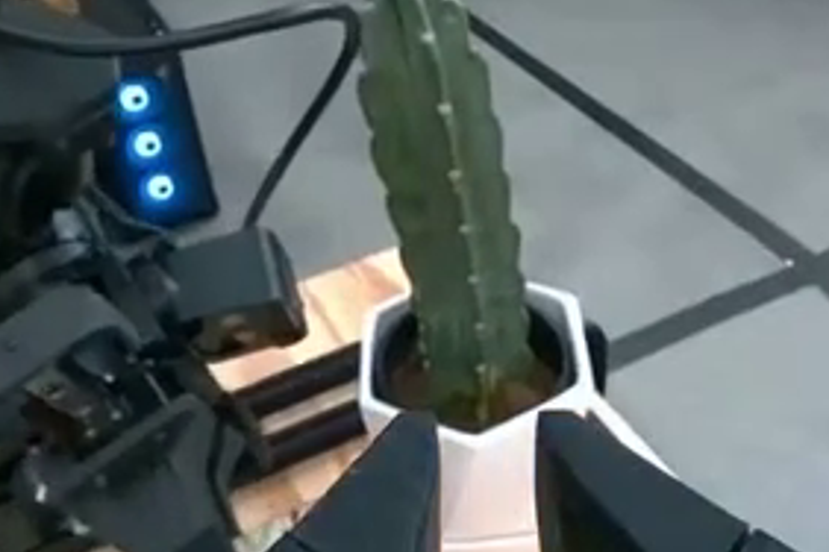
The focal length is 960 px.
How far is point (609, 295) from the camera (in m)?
2.118
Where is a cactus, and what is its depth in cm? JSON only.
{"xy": [436, 162], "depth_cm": 46.0}
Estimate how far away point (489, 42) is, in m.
3.074
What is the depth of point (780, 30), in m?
3.002
